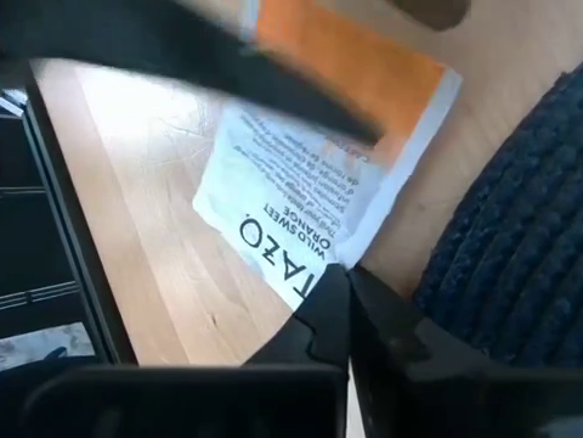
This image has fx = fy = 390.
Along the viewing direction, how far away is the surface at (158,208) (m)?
0.156 m

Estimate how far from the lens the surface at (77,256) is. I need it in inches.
7.8 in

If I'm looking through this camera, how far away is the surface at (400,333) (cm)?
6.6 cm

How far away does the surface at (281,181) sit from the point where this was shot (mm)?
117 mm

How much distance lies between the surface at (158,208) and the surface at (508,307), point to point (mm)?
125 mm

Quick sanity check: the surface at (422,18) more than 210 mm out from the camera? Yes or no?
no

